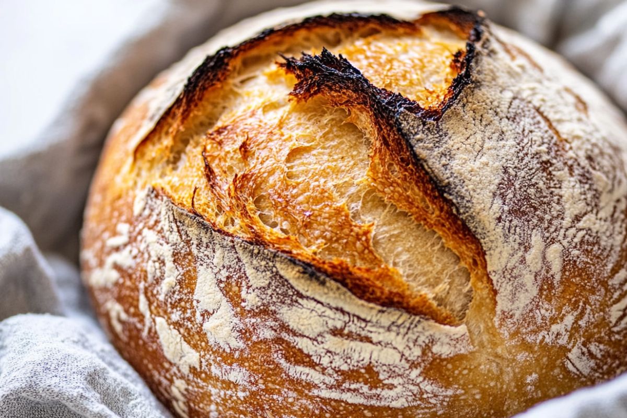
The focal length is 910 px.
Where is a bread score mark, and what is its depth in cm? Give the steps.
Location: (375, 181)
Edges: (194, 73), (488, 279)
Size in the image = sqrt((488 - 194)^2 + (279 - 73)^2) = 359 px
True size ≈ 12.5 cm
Distance = focal length * true size / size in the image = 910 * 12.5 / 359 = 31.7 cm
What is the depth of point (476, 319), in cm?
31.1
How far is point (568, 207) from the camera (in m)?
0.321
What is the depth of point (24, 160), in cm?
40.4
